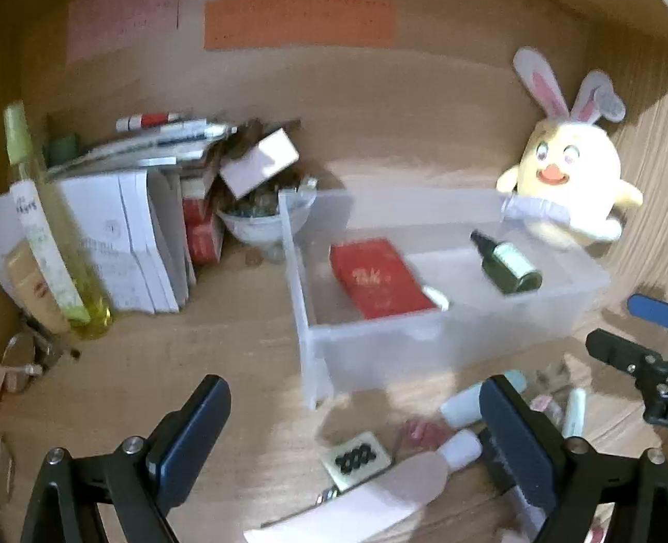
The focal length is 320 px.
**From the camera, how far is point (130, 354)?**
Approx. 0.226 m.

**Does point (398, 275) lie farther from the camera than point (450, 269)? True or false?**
False.

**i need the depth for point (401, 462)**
Approx. 0.168 m.

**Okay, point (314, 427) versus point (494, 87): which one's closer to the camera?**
Point (314, 427).

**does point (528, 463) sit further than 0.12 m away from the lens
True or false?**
False.

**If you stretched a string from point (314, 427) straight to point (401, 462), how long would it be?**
Approx. 0.060 m.

